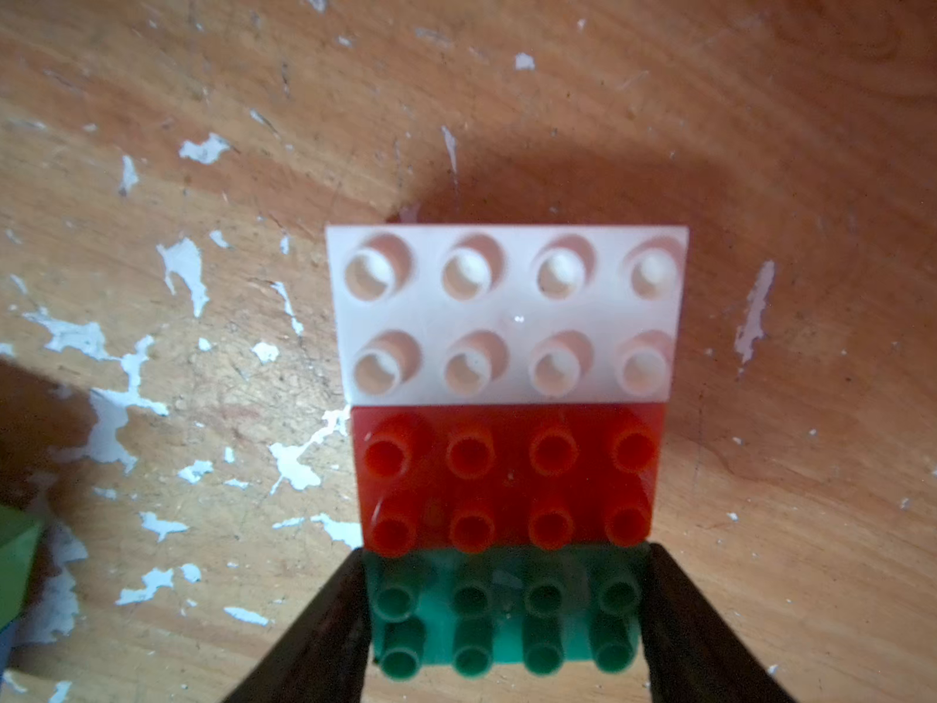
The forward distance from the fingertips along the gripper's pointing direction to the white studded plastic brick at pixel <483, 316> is 6 millimetres.
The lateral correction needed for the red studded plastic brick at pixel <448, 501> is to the left.
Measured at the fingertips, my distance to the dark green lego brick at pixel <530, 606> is 13 millimetres.
